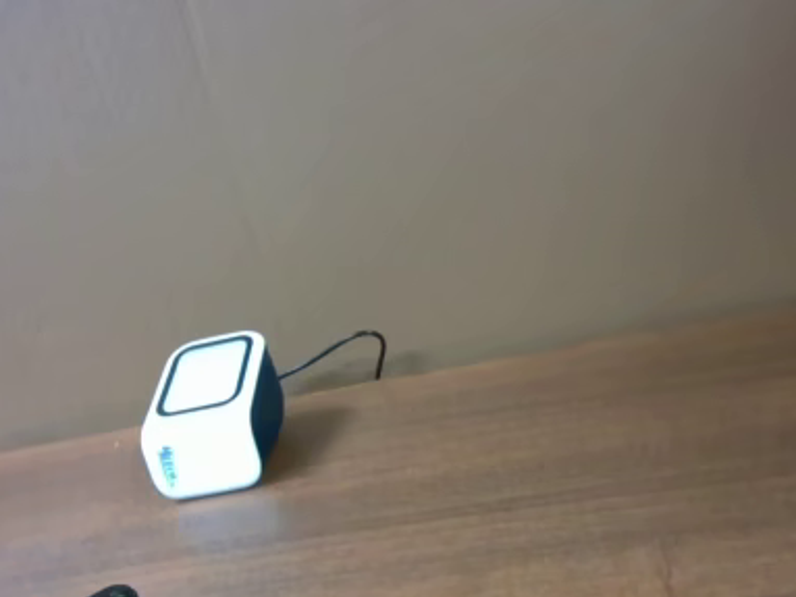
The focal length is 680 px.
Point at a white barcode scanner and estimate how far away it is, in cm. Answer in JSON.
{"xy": [217, 408], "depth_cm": 50.8}
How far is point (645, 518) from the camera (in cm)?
39.0
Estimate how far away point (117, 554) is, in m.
0.48
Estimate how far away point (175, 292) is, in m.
0.64
